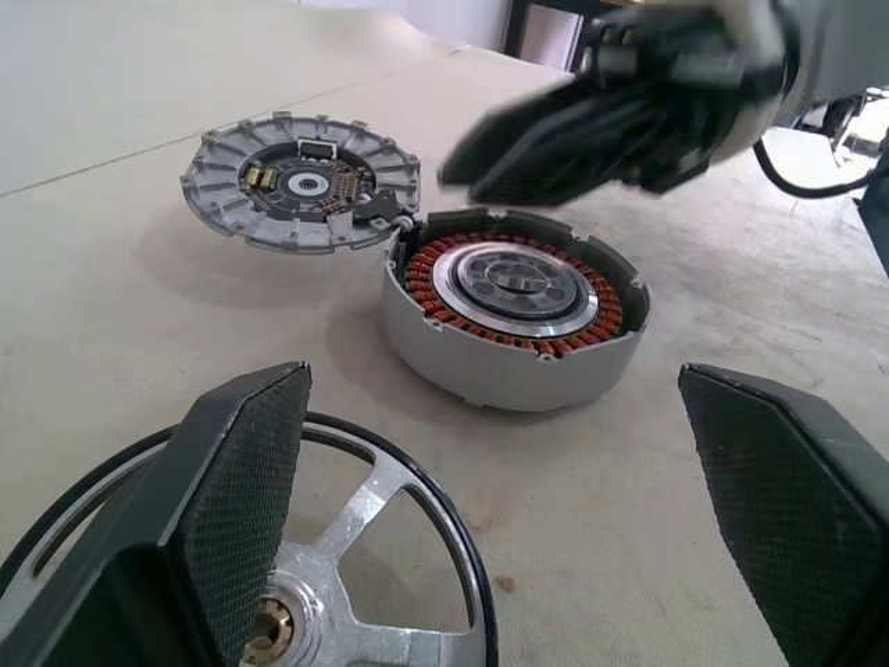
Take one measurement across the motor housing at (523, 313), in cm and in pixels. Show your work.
Physical size: about 8.0 cm
Opposite edges: (382, 285), (641, 337)
Size in pixels = sqrt((641 - 382)^2 + (337 - 285)^2) = 264 px
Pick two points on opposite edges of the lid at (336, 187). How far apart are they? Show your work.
Physical size: about 8.3 cm
Opposite edges: (186, 171), (419, 197)
Size in pixels = sqrt((419 - 186)^2 + (197 - 171)^2) = 234 px
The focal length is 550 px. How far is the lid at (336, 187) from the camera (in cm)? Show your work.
Depth = focal length * physical size / size in pixels = 550 * 8.3 / 234 = 19.5 cm
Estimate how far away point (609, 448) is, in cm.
15.8
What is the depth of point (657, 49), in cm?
16.9
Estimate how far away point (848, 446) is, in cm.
6.5
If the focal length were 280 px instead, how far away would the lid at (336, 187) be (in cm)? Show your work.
Depth = focal length * physical size / size in pixels = 280 * 8.3 / 234 = 9.9 cm
